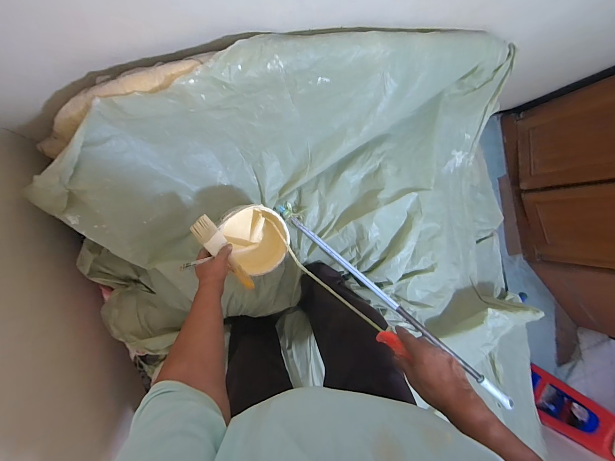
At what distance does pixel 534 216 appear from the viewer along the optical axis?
6.248ft

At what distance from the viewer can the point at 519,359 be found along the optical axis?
1.268 meters

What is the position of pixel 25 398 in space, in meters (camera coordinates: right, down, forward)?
(-0.643, 0.383, 0.602)

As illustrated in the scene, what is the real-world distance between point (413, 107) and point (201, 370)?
2.656 ft

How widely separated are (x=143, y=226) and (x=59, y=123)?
11.26 inches

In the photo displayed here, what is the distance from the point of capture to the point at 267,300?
0.867m

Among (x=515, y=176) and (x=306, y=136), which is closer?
(x=306, y=136)

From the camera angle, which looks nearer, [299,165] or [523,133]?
[299,165]

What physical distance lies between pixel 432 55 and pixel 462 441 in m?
0.765

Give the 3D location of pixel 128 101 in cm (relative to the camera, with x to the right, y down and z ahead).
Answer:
(-36.8, -26.5, 54.1)

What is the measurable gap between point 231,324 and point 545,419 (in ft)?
7.161

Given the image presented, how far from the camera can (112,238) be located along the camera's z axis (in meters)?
0.640

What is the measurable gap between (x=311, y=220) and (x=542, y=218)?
1982 mm

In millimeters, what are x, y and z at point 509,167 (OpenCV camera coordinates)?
(1511, -469, 1969)

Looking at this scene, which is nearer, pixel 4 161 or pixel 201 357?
pixel 201 357

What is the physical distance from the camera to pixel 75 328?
2.600 feet

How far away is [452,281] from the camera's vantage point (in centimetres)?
88.9

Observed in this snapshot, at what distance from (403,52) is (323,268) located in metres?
0.617

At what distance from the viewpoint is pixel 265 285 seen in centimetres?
84.3

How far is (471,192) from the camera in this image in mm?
1167

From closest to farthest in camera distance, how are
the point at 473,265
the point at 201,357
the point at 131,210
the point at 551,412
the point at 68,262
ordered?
the point at 201,357 < the point at 131,210 < the point at 68,262 < the point at 473,265 < the point at 551,412

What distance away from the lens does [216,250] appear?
57.2cm

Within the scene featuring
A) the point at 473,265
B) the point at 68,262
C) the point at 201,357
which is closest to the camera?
the point at 201,357
